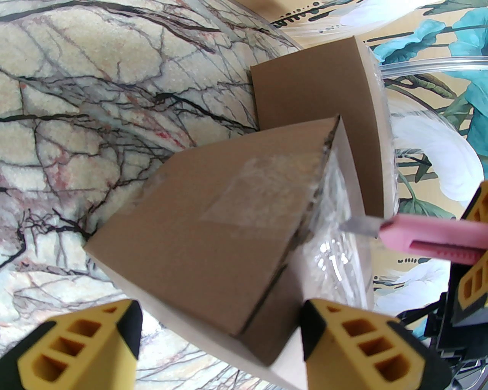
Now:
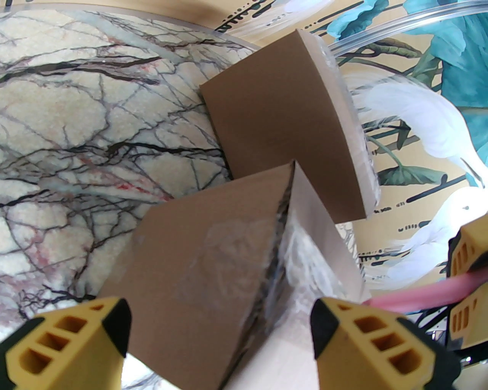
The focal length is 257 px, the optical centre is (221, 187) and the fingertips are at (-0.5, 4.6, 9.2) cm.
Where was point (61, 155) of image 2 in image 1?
[109, 87]
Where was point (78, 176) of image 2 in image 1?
[121, 111]
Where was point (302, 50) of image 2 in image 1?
[355, 55]
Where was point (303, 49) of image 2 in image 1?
[356, 54]
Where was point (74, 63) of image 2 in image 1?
[140, 10]
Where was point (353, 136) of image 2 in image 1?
[386, 145]
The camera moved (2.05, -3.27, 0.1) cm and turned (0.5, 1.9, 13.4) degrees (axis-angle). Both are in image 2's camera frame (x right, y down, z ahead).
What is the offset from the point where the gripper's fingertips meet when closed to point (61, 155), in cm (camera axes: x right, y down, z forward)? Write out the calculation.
Match in image 1: (109, 87)
Lens distortion: too large to triangulate
Estimated depth: about 19.5 cm
Right of the camera: about -14.5 cm
Down from the camera: about -2.9 cm
From the fingertips = (right, down, depth) - fingertips = (-14.5, -2.9, 19.5) - (-0.5, 4.6, 9.2) = (-14.0, -7.5, 10.3) cm
Would closing now pinch that exact spot? no
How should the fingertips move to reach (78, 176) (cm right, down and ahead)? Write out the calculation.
Match in image 1: (121, 111)
Lens distortion: too large to triangulate
Estimated depth: about 20.5 cm
Right of the camera: about -13.0 cm
Down from the camera: about -1.0 cm
From the fingertips = (right, down, depth) - fingertips = (-13.0, -1.0, 20.5) - (-0.5, 4.6, 9.2) = (-12.5, -5.6, 11.3) cm
Would closing now pinch that exact spot? no
